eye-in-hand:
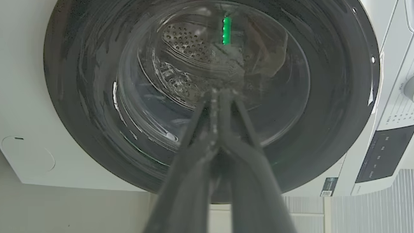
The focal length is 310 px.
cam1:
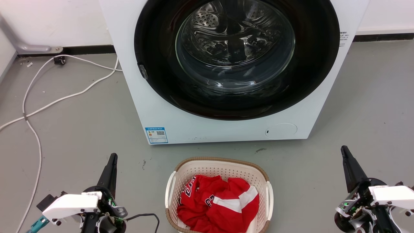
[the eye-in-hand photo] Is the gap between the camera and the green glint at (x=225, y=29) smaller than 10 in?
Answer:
nope
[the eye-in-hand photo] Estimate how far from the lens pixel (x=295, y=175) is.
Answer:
21.6 in
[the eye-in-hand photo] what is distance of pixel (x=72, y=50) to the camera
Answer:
17.4 in
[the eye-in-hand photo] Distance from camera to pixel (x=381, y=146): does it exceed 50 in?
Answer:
nope
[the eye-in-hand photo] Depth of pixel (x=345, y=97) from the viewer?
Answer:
17.6 in
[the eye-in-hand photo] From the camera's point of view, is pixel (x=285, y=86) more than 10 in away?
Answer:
yep
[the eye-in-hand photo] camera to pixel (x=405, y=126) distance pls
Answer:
20.7 in
